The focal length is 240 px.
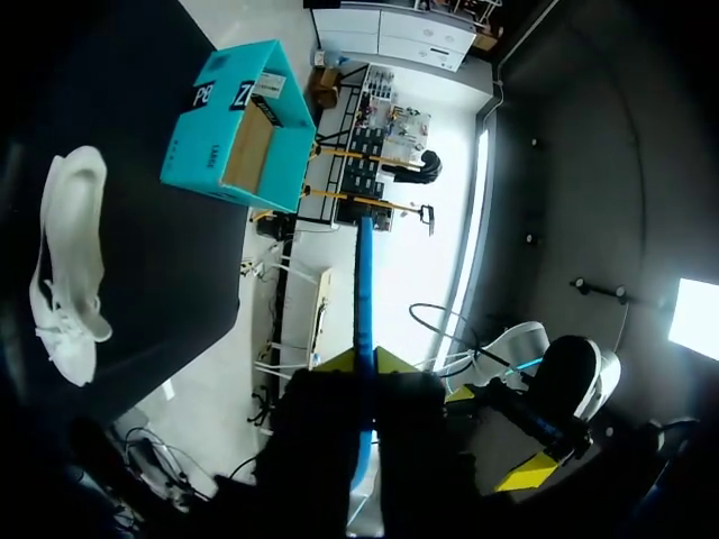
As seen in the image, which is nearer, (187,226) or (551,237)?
(187,226)

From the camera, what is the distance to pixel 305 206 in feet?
10.187

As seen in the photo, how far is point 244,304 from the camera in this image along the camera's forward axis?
7.440 ft

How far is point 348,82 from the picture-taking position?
109.07 inches

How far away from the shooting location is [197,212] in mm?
414

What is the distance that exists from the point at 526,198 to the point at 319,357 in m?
3.789

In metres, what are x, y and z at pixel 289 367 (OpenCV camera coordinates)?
(-1.083, 1.487, 3.048)

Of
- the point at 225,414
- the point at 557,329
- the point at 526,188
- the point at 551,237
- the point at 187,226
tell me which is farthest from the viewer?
the point at 526,188

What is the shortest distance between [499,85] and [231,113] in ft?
12.930

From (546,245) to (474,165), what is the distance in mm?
1550

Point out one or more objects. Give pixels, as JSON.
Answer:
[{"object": "insole", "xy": [363, 282]}]

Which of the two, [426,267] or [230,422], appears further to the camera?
[426,267]

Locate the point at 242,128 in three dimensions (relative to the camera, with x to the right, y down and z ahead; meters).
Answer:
(-0.314, -0.347, 0.473)

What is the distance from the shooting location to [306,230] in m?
3.137

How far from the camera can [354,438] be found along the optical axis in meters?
0.056

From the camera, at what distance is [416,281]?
316.1 cm

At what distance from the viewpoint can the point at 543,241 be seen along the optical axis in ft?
8.146

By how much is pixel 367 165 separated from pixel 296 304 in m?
2.129
